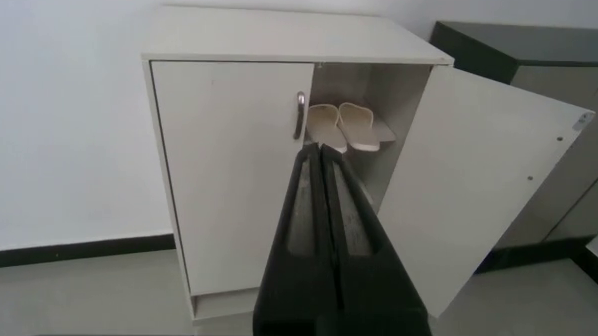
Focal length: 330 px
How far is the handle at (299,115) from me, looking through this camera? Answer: 54cm.
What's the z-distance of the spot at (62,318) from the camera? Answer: 86cm.
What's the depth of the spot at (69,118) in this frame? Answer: 73cm.
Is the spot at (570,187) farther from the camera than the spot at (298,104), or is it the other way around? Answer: The spot at (570,187).
